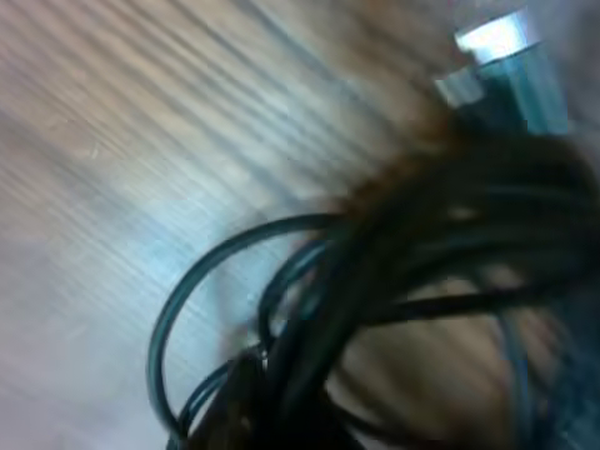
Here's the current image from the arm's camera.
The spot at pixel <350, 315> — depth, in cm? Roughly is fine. 10
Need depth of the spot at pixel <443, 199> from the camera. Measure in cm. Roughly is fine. 10
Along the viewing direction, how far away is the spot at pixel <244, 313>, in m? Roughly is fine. 0.13
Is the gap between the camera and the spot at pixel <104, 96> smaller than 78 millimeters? No.
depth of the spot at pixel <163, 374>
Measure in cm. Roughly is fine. 15
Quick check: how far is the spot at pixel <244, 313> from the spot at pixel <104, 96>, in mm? 78
